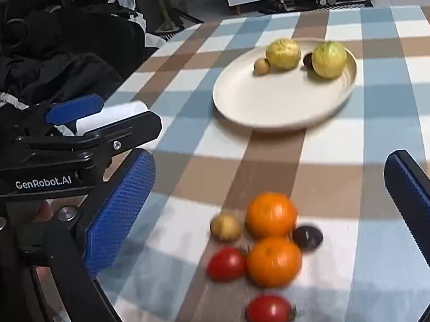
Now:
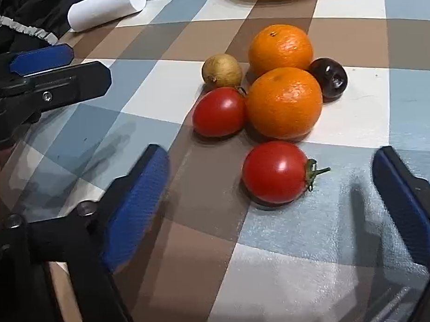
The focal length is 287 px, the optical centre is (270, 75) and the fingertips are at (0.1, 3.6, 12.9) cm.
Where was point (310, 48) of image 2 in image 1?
[294, 212]
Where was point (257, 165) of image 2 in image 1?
[256, 312]
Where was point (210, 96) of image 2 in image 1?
[219, 253]
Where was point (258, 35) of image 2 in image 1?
[253, 204]
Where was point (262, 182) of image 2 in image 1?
[259, 320]
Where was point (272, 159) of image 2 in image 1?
[266, 306]
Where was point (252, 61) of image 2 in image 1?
[249, 225]
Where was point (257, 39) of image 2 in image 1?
[252, 209]
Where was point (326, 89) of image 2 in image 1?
[306, 249]
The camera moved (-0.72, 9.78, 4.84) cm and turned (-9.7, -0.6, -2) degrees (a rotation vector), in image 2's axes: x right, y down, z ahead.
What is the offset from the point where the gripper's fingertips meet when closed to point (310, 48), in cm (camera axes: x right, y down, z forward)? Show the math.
Same point in image 1: (294, 212)
Lens distortion: too large to triangulate
Depth by eye ≈ 19.1 cm
Right of the camera = (x - centre x) · depth / focal length = (310 - 270) · 19.1 / 287 = 2.7 cm
Down from the camera = (y - centre y) · depth / focal length = (48 - 75) · 19.1 / 287 = -1.8 cm
Offset = (right, down, depth) - fingertips = (2.7, -1.8, 19.1) - (0.1, 3.6, 12.9) = (2.6, -5.4, 6.2) cm
Is that point where the fingertips would close? no
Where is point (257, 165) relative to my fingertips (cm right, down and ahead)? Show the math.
Same point in image 1: (256, 312)
Lens distortion: too large to triangulate
Depth by eye ≈ 12.9 cm
Right of the camera ≈ -0.6 cm
Down from the camera ≈ 4.2 cm
Offset = (right, down, depth) - fingertips = (-0.6, 4.2, 12.9) - (0.1, 3.6, 12.9) = (-0.7, 0.6, 0.0) cm
Is that point where the fingertips would close? yes
